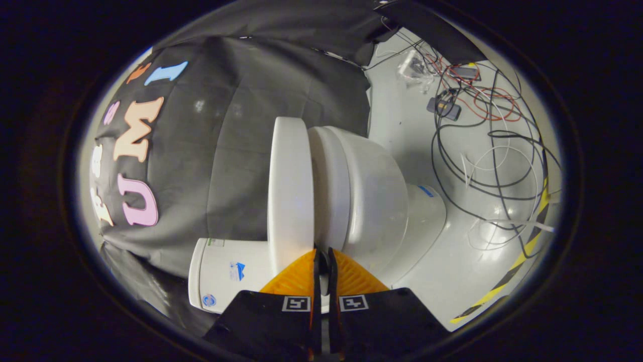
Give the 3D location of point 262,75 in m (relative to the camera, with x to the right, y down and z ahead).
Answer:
(-0.288, -0.594, 0.545)

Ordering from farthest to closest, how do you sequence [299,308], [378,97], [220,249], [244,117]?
[378,97]
[244,117]
[220,249]
[299,308]

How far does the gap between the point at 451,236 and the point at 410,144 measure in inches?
13.40

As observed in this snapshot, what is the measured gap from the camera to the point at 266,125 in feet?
1.998

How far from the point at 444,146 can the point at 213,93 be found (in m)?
0.891

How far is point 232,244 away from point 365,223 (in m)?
0.499

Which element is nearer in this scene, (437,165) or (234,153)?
(437,165)

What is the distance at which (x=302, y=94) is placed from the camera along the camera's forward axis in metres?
0.620

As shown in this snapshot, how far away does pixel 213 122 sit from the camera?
52.3 cm

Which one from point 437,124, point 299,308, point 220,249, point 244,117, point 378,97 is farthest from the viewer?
point 378,97

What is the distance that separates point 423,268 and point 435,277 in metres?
0.055

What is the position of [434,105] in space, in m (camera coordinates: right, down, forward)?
(0.317, -0.273, 0.340)

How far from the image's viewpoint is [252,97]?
561mm

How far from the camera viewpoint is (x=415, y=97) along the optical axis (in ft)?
1.372

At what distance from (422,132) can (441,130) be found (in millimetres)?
76

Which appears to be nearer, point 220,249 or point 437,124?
point 437,124

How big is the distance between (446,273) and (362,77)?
103.2cm

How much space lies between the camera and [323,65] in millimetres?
612

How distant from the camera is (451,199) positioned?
0.313 metres

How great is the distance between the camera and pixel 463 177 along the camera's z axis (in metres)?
0.284

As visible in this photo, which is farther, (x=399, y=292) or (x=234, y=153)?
(x=234, y=153)

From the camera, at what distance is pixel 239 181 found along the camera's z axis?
0.616 metres

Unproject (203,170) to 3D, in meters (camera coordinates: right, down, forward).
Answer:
(-0.508, -0.083, 0.549)
